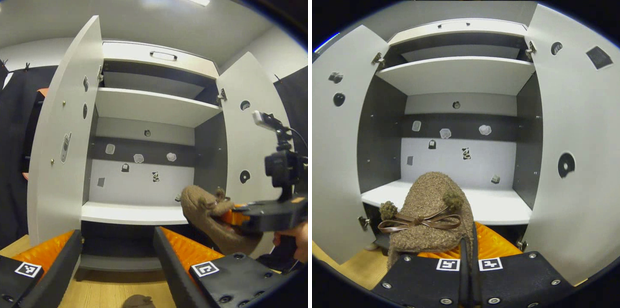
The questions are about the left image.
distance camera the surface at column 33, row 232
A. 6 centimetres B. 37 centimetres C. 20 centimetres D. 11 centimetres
D
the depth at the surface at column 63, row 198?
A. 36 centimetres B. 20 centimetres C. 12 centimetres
B
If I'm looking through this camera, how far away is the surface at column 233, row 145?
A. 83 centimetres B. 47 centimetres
B
